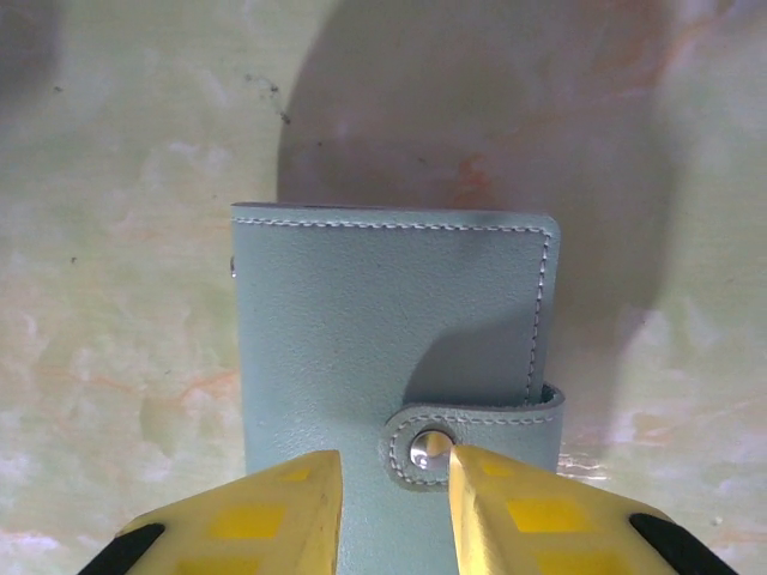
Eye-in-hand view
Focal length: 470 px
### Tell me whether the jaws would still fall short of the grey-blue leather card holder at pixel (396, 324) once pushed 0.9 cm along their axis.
Yes

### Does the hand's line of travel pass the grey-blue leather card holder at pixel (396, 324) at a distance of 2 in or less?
Yes

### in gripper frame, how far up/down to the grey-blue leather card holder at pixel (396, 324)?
Up: 2.2 cm

